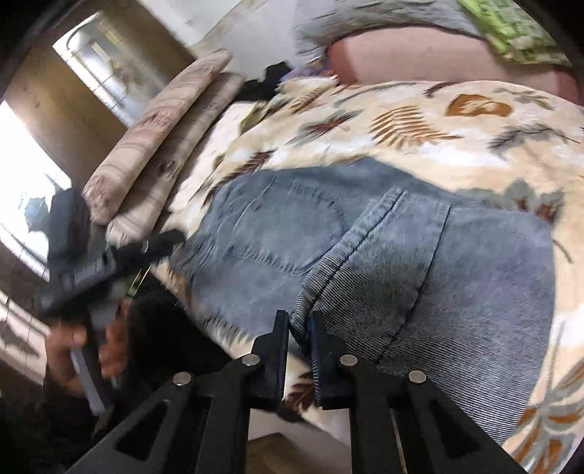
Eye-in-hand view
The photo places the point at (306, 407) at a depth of 15.3 centimeters.
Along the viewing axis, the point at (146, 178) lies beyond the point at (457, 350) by 37.0 centimeters.
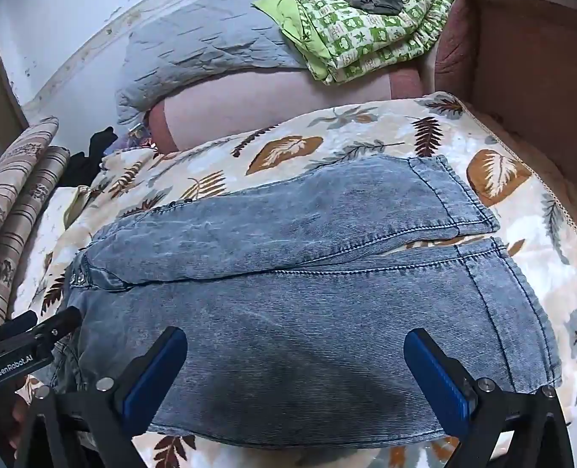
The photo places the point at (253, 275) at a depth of 27.0 centimeters.
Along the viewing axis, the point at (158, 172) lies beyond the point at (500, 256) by 38.8 centimeters.
